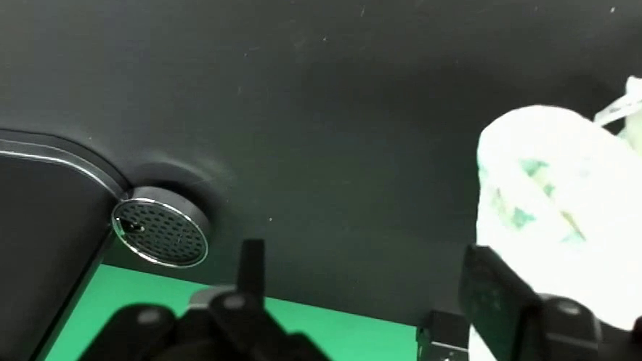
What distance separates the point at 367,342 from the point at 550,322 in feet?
1.526

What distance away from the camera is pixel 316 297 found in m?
0.543

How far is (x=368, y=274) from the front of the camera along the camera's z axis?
0.499 m

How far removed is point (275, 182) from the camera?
0.435 meters

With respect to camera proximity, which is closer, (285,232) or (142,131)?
(142,131)

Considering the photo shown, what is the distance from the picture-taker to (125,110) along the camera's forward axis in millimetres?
407

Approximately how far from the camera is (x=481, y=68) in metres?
0.336

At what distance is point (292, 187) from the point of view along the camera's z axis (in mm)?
436

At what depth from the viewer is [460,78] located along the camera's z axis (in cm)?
34.3

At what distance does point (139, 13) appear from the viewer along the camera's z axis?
13.63 inches

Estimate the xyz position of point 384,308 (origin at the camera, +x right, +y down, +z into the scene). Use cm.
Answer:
(6.3, 12.8, 53.5)

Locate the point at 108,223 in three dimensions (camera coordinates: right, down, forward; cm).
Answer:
(-19.0, 3.8, 46.0)

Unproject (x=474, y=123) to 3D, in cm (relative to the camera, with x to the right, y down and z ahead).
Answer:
(10.0, -3.7, 36.4)

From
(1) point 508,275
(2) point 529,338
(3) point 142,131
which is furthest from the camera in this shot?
(3) point 142,131

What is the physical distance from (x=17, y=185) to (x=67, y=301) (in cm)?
11.1

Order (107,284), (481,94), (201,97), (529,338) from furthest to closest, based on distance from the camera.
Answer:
1. (107,284)
2. (201,97)
3. (481,94)
4. (529,338)

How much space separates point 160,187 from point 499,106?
283mm

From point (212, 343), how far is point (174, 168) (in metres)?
0.349

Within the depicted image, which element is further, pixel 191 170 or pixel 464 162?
pixel 191 170

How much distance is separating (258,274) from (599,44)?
0.263 meters

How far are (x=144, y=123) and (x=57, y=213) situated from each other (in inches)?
4.24

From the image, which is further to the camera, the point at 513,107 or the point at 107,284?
the point at 107,284

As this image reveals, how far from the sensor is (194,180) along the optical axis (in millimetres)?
450
